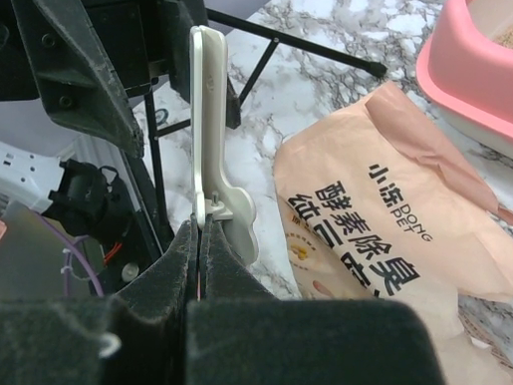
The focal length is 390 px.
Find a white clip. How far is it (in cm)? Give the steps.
Location: (209, 107)
Edges: (215, 30), (225, 233)
Apparent span = √((225 − 215)² + (233 − 30)²) = 203 px
Real span ≈ 7.9 cm
Depth = focal length × real span ÷ apparent span = 390 × 7.9 ÷ 203 = 15.2 cm
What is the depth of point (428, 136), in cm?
26.8
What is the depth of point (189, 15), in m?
0.180
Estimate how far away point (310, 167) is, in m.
0.313
